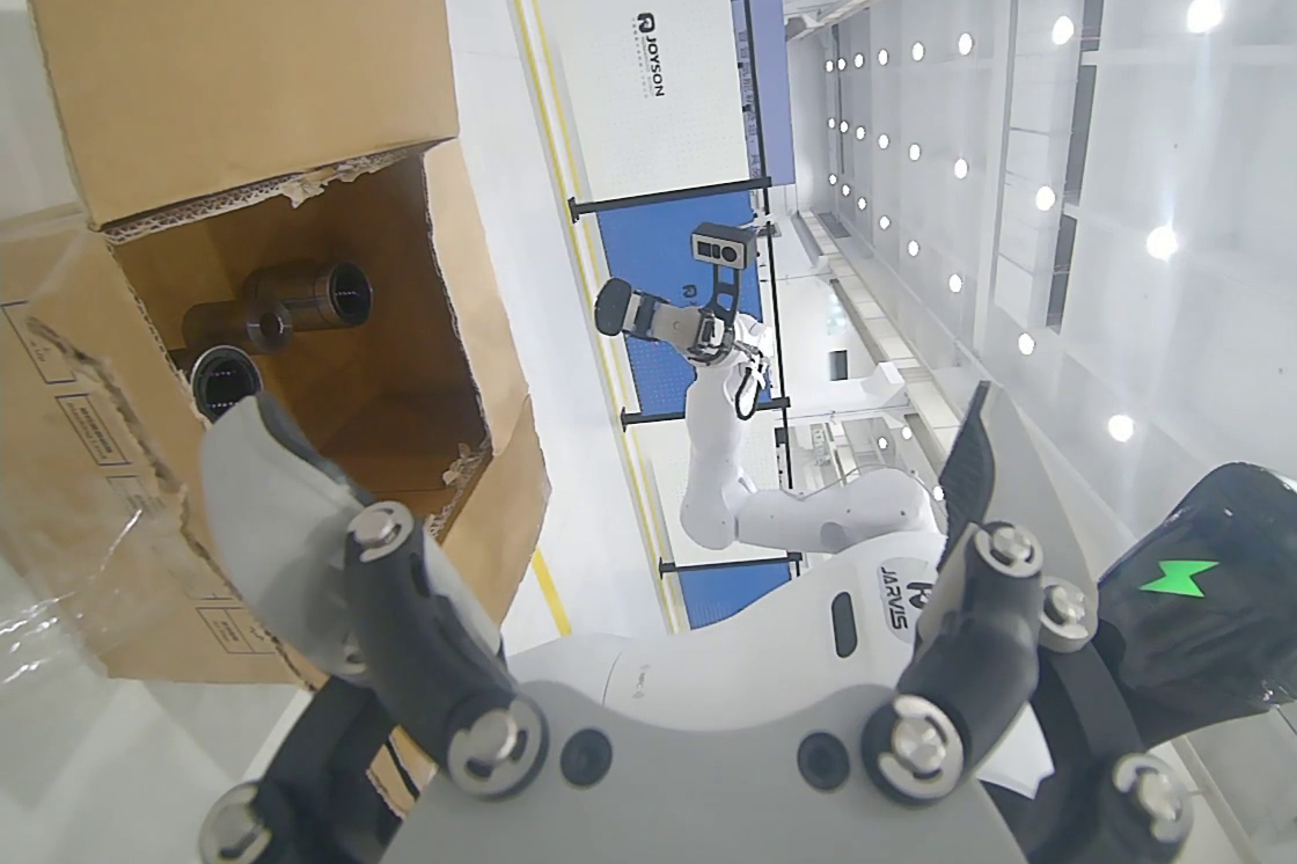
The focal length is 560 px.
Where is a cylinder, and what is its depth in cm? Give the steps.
Location: (321, 295)
Edge pixels: (307, 262), (308, 330)
Apparent span = sqrt((308 - 307)^2 + (330 - 262)^2) = 68 px
Real span ≈ 5.0 cm
Depth = focal length * real span / apparent span = 560 * 5.0 / 68 = 41.2 cm
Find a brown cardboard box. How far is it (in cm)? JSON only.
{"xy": [249, 63], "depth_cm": 21.7}
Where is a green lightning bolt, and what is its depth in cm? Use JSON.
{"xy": [1175, 580], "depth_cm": 44.8}
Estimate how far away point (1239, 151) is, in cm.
389.1
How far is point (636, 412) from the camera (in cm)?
374.0
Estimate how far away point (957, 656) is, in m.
0.066
